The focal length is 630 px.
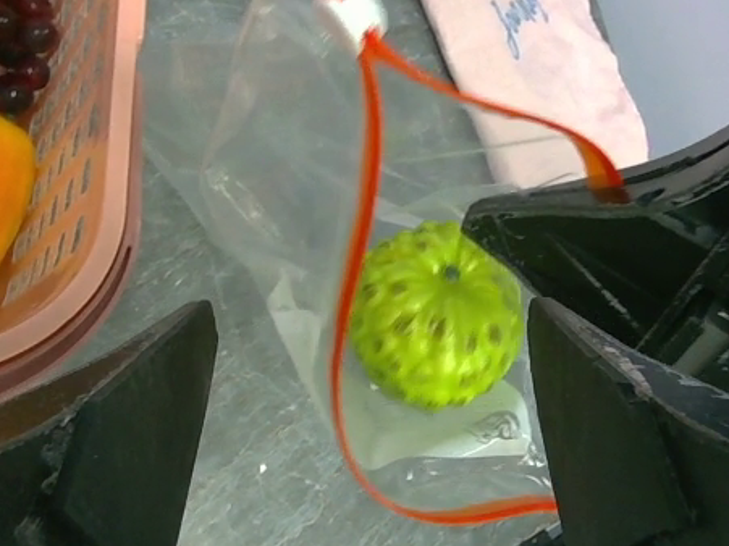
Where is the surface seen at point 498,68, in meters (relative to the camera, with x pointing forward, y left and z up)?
(0.549, -0.120, 0.183)

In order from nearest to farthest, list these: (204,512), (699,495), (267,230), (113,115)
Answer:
(699,495), (113,115), (204,512), (267,230)

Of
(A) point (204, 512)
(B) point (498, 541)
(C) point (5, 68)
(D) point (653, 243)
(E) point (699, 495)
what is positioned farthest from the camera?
(B) point (498, 541)

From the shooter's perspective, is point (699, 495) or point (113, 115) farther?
point (113, 115)

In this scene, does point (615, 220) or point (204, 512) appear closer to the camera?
point (615, 220)

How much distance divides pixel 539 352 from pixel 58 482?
95 mm

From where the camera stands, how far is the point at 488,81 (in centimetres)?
54.4

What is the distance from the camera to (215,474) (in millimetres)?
373

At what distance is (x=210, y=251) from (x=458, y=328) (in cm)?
20.2

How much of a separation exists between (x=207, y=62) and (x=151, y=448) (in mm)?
368

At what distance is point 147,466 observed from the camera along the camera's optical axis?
10.7 cm

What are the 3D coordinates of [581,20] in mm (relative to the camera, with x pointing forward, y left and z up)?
(682, -243, 284)

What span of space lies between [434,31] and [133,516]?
52.5 cm

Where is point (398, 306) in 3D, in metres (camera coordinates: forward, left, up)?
(0.251, -0.014, -0.013)

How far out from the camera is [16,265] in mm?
305

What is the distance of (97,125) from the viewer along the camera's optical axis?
22.2 cm

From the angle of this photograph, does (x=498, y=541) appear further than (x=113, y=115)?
Yes

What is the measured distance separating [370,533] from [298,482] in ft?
0.211

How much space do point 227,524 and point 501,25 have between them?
1.522 feet

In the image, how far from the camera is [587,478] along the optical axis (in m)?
0.107

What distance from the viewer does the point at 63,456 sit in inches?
3.11

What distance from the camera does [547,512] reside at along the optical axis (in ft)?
1.689

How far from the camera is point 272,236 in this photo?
0.422 metres
